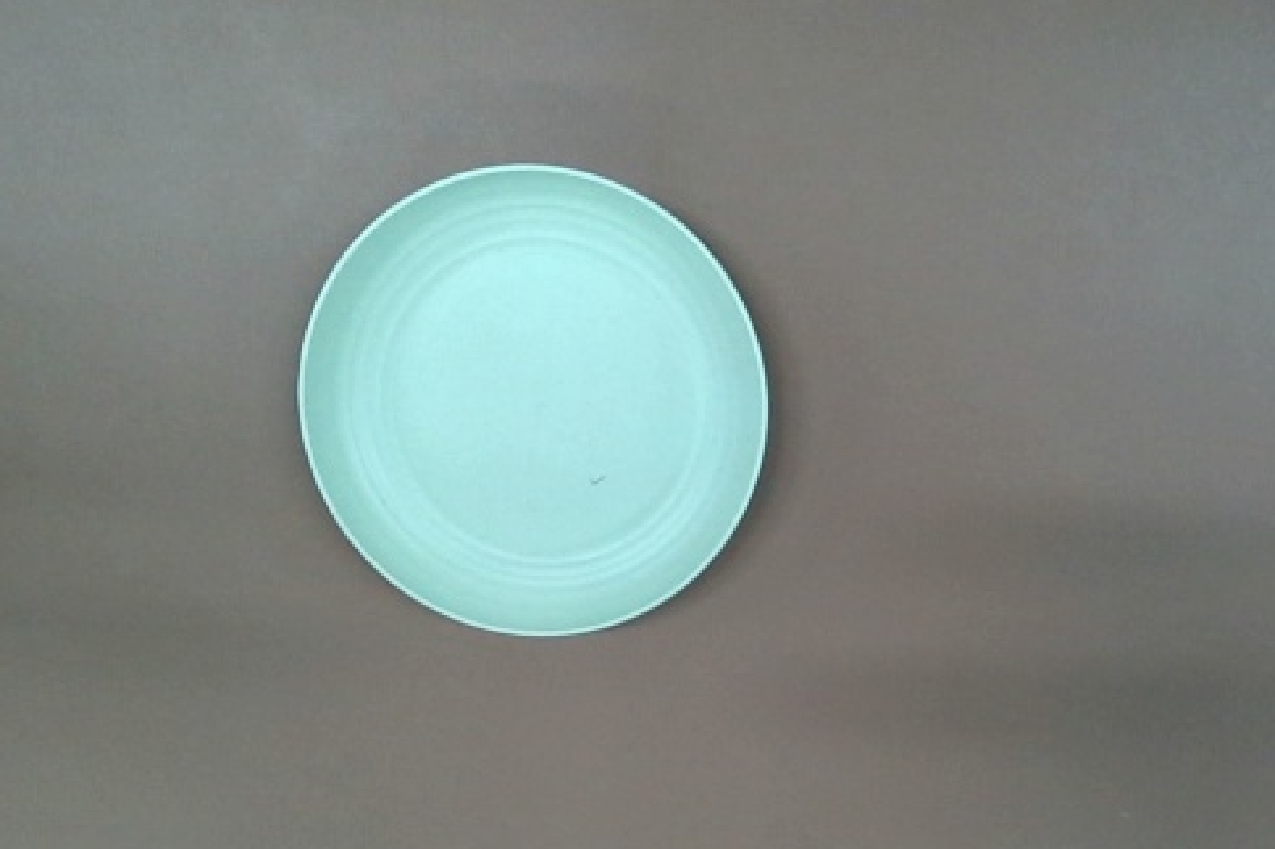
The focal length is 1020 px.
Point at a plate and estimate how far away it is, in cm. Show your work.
Pixel: (532, 392)
Edge pixels: (533, 166), (533, 634)
Span in pixels = 634 - 166 = 468 px
Actual span ≈ 22.8 cm
Distance from the camera = focal length * actual span / span in pixels = 1020 * 22.8 / 468 = 49.7 cm
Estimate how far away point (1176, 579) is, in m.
0.516
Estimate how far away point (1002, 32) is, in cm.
46.2
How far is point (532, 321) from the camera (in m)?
0.498
